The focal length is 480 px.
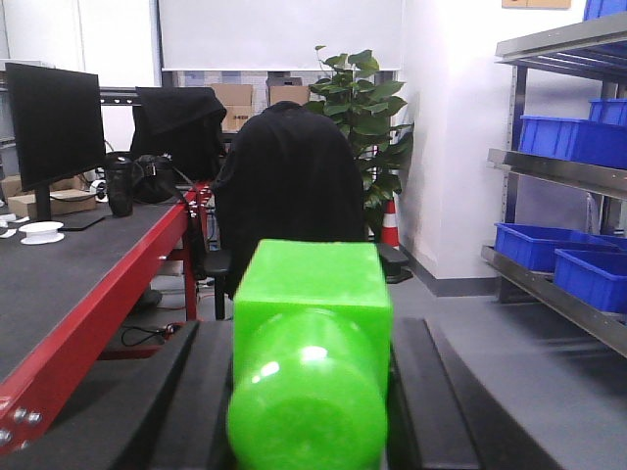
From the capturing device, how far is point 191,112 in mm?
2103

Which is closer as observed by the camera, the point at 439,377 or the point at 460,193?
the point at 439,377

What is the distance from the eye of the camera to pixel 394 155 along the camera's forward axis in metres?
3.151

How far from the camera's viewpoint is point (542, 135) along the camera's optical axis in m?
2.100

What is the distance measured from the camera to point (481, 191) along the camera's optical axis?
8.714 ft

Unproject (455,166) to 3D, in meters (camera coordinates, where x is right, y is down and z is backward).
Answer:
(0.837, -0.253, -2.641)

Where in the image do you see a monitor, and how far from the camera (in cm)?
(54, 121), 142.8 cm

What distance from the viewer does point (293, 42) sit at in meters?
3.273

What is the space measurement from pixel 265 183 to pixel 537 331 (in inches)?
63.22

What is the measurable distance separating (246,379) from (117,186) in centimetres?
161.6

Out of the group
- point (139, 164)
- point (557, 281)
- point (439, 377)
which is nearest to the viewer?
point (439, 377)

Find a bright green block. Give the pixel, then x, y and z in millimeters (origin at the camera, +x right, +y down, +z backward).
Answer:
[314,285], at (3, 14, -96)

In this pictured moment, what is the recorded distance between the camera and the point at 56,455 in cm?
6.8

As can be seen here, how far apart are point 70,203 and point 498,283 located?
2236 mm

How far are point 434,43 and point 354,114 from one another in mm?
596

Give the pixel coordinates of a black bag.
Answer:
(157, 176)

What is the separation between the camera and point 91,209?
1703 mm

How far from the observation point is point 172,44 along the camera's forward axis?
10.648ft

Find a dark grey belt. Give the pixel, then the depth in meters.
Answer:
[69,275], 1.082 meters

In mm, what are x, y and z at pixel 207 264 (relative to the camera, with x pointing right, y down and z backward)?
(-285, 156, -1478)

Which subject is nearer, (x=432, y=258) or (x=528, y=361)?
(x=528, y=361)
